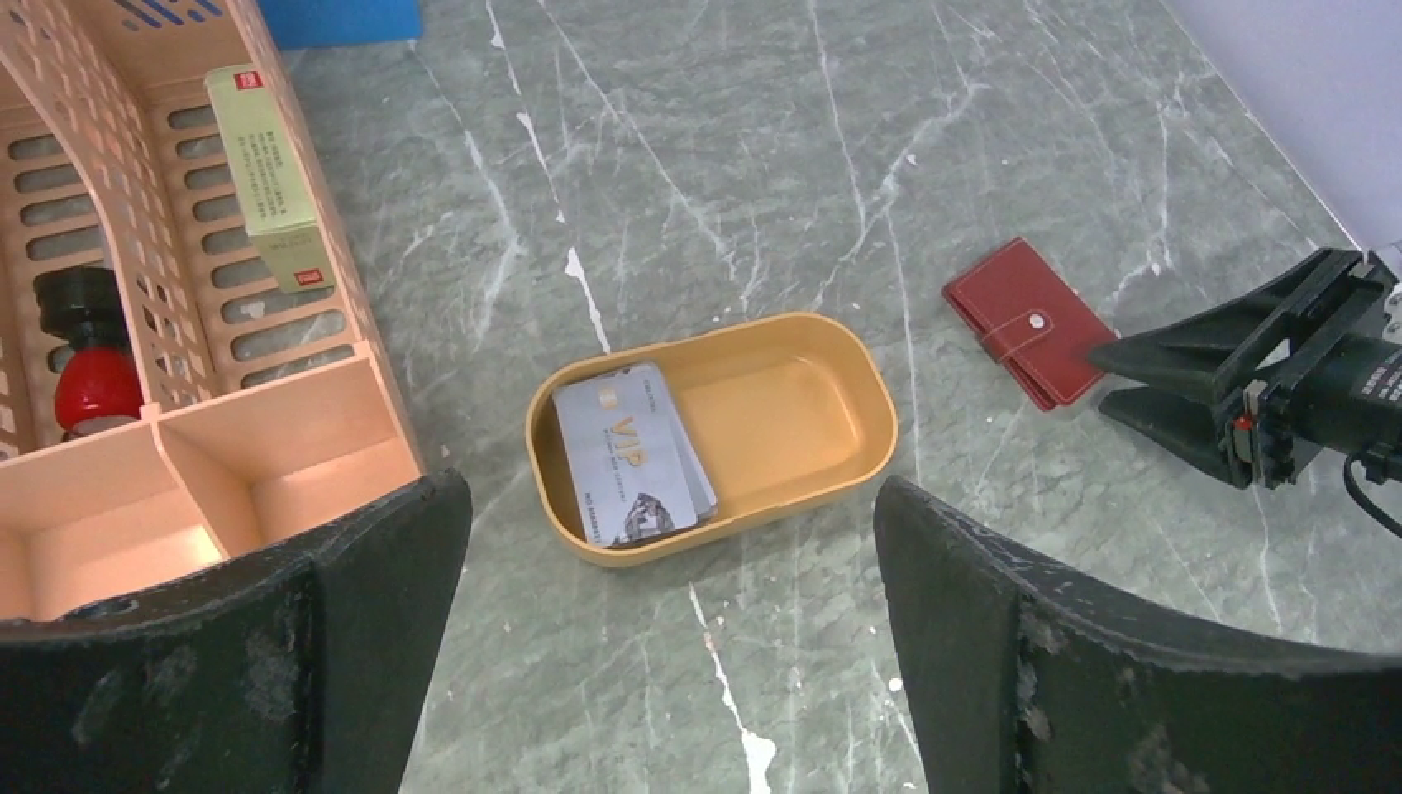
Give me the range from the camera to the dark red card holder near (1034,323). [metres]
0.448
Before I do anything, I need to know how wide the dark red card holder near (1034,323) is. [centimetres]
10.4
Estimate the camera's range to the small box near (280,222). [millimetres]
349
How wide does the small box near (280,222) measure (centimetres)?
3.0
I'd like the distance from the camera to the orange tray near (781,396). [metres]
0.419
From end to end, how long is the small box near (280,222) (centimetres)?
12.2
